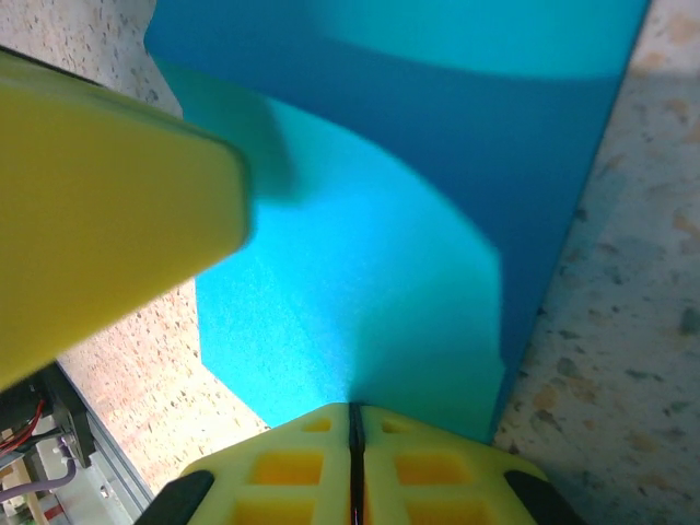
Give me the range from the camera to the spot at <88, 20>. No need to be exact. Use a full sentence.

From where the picture was taken, the spot at <88, 20> is about 13 cm away.

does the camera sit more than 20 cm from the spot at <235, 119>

No.

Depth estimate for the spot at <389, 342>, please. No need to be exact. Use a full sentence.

Relative to the camera, the spot at <389, 342> sits at a depth of 8 cm.

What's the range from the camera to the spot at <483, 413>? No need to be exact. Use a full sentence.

Seen from the camera, the spot at <483, 413> lies at a depth of 7 cm.

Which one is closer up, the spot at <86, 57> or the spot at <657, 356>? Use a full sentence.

Between the spot at <86, 57> and the spot at <657, 356>, the lens is nearest to the spot at <657, 356>.

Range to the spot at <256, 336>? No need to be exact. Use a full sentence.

From the viewpoint of this photo, the spot at <256, 336> is 11 cm away.

